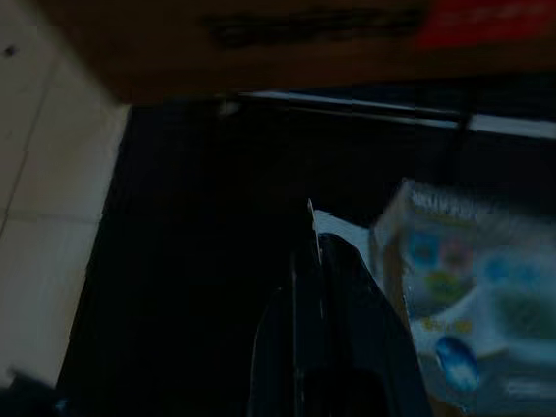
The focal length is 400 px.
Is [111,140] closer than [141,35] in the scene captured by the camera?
No

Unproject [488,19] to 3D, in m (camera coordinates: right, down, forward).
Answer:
(0.129, -0.116, 0.235)

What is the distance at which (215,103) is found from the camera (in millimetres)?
743

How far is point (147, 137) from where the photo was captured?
72.5 cm

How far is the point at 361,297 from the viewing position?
73 mm

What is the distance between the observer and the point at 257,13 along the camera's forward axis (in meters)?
0.216

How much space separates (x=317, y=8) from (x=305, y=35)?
21mm

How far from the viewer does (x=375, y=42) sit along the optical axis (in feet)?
0.813

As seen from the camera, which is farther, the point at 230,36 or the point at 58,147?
the point at 58,147

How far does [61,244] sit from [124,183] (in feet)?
0.467

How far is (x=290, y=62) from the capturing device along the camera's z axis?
25.7 centimetres

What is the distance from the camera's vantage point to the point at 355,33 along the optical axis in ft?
0.783

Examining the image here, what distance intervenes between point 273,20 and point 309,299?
7.47 inches

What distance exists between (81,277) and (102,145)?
23.8 cm

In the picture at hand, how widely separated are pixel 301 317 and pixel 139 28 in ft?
0.673

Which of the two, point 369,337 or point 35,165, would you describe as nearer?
point 369,337

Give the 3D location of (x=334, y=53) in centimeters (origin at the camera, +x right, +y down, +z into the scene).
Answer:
(3.6, -10.0, 25.3)

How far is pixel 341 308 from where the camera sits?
0.240ft

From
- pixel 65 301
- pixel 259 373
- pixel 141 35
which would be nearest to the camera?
pixel 259 373

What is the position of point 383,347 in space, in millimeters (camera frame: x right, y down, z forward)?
(18, 23, 67)

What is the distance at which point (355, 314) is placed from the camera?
7.1cm

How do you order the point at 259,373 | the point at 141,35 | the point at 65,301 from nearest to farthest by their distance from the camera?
the point at 259,373 < the point at 141,35 < the point at 65,301

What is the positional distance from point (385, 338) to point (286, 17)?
0.201 metres
